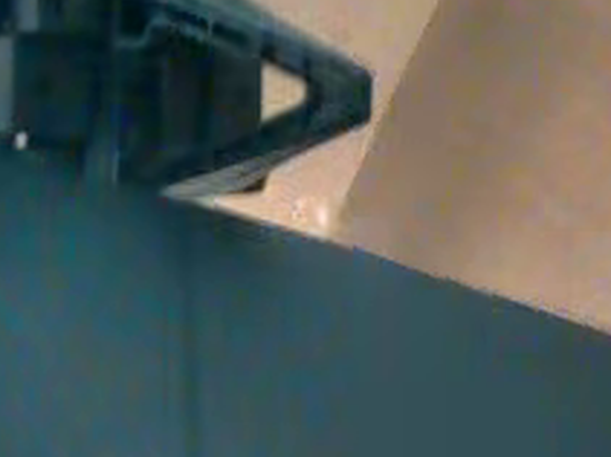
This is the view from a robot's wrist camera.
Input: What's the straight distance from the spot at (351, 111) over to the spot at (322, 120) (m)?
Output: 0.008
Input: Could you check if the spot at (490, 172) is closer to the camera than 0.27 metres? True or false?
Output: false
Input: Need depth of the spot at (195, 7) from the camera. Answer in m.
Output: 0.261
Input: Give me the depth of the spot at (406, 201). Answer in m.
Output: 0.805
